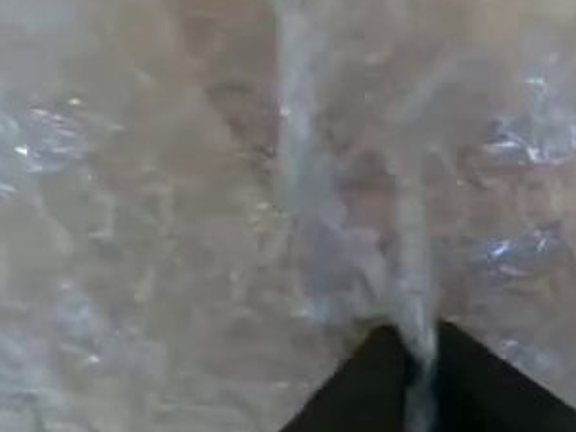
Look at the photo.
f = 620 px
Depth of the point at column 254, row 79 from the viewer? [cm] 10.5 cm
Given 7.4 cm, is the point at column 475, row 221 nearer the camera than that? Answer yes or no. No
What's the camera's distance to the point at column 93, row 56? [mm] 106 mm
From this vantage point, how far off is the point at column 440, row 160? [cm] 10.5 cm
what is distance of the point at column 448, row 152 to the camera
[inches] 4.1 in
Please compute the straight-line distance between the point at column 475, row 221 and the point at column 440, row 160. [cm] 1.2 cm
